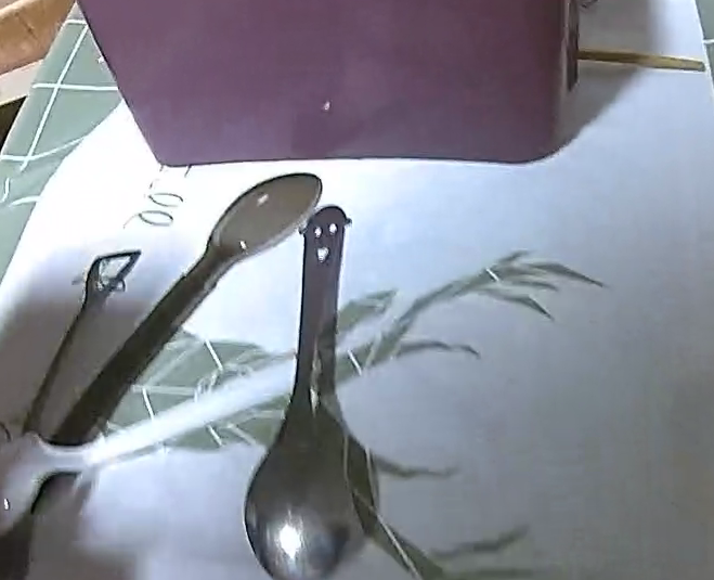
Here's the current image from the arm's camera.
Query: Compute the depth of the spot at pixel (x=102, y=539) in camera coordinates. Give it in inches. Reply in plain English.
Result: The spot at pixel (x=102, y=539) sits about 6.9 inches away.
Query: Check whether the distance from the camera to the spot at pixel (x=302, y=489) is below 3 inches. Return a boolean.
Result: false
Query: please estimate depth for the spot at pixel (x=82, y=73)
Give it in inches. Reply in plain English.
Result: Depth: 14.4 inches.
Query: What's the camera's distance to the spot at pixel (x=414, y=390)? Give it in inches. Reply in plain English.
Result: I'd estimate 7.1 inches.
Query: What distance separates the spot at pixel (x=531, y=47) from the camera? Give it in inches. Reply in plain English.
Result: About 7.8 inches from the camera.
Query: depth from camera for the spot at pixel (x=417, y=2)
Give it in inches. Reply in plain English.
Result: It's about 7.8 inches away.
